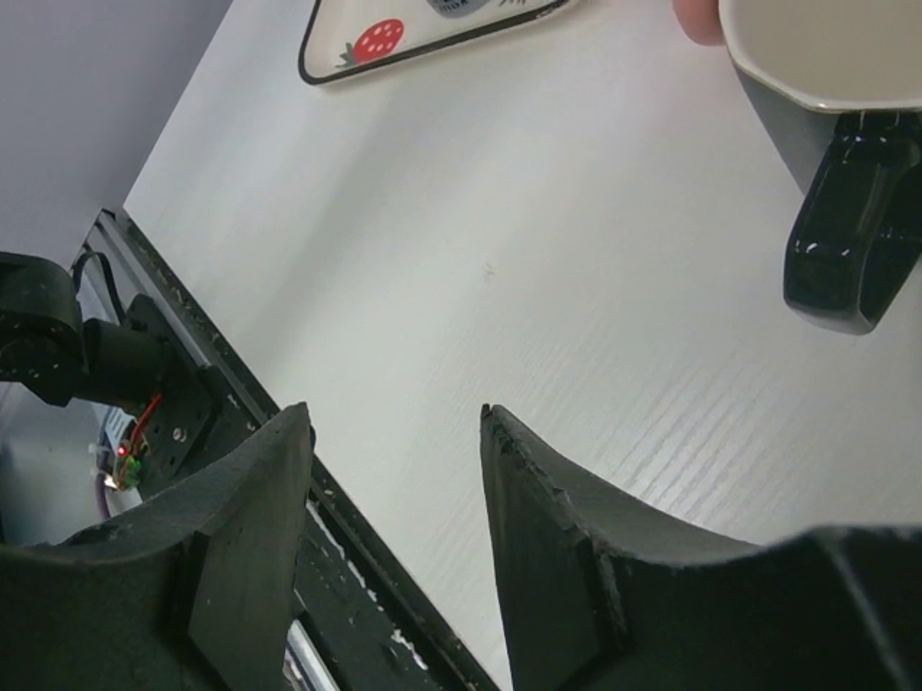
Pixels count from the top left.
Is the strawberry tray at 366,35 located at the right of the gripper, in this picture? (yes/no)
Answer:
no
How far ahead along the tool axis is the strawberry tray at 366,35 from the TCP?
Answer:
approx. 382 millimeters
